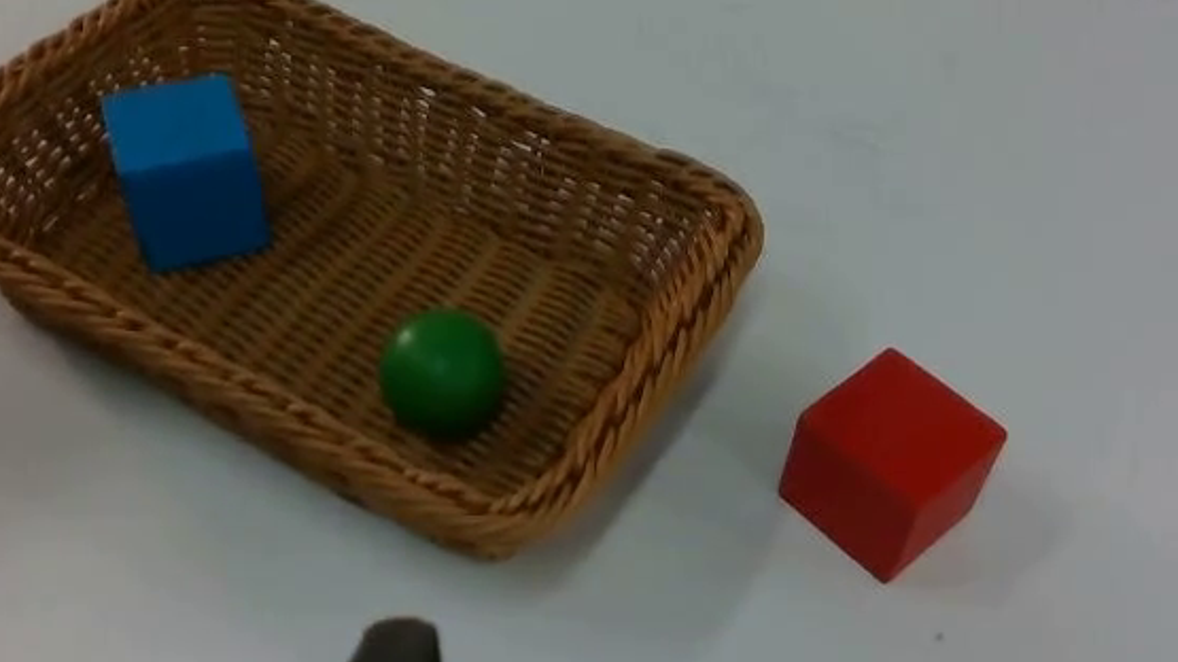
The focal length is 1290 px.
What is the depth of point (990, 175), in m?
0.587
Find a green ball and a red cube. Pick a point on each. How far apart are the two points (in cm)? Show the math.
Green ball: at (444, 376), depth ≈ 44.9 cm
Red cube: at (892, 455), depth ≈ 42.2 cm
Difference in the image plane ≈ 14.9 cm
Depth difference = 44.9 − 42.2 = 2.7 cm
Total distance = √(difference in the image plane² + depth difference²) = √(14.9² + 2.7²) = 15.1 cm
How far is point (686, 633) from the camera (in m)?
0.433
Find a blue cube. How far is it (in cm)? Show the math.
Position in the image: (185, 164)
Opposite edges: (167, 83), (206, 262)
Apparent span = √((206 − 167)² + (262 − 83)²) = 183 px
True span ≈ 7.1 cm
Depth = focal length × true span ÷ apparent span = 1290 × 7.1 ÷ 183 = 50.0 cm
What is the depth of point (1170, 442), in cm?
48.9
